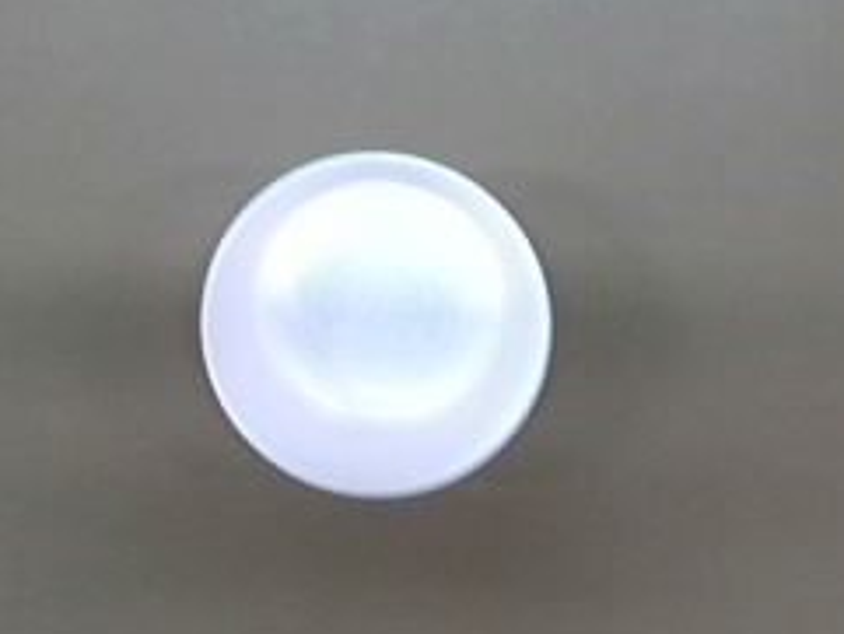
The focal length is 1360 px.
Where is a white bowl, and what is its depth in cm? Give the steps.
Position in the image: (379, 317)
Edge pixels: (201, 324), (548, 324)
Apparent size = 548 - 201 = 347 px
Real size: about 12.4 cm
Distance from the camera = focal length * real size / apparent size = 1360 * 12.4 / 347 = 48.6 cm
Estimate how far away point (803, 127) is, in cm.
50.7
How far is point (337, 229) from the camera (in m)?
0.50
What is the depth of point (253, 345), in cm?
50.0
